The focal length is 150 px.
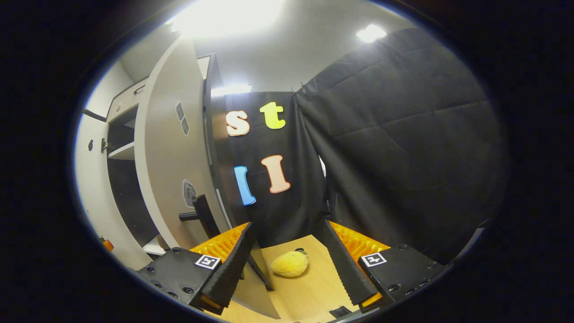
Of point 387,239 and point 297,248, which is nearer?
point 387,239

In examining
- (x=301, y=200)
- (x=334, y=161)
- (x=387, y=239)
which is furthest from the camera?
(x=301, y=200)

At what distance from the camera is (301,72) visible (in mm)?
1280

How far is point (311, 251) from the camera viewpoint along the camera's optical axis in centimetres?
69.0

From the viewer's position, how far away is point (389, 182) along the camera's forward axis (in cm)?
57.4

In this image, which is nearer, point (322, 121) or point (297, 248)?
point (297, 248)

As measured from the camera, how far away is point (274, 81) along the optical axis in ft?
4.11

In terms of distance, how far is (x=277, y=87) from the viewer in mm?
1283

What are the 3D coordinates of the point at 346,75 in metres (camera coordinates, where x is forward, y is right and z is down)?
(0.665, 0.361, -0.623)

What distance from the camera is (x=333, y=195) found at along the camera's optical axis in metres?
1.01

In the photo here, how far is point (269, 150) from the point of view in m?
1.08

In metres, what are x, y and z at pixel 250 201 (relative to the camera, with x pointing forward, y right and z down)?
(0.917, -0.253, 0.283)

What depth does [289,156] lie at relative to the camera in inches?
44.90

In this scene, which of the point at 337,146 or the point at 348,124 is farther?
the point at 337,146

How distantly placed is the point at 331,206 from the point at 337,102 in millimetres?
834

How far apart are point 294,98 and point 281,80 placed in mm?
308

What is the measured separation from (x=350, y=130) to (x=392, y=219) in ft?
2.01

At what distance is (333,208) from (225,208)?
0.88 meters

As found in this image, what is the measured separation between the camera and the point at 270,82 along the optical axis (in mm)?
1262

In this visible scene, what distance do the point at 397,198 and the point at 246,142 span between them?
3.374ft

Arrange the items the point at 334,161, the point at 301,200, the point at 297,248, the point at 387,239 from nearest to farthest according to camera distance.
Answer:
the point at 387,239 < the point at 297,248 < the point at 334,161 < the point at 301,200

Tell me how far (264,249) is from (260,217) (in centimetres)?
26.9

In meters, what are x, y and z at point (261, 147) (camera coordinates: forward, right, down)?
(1.053, -0.194, -0.146)
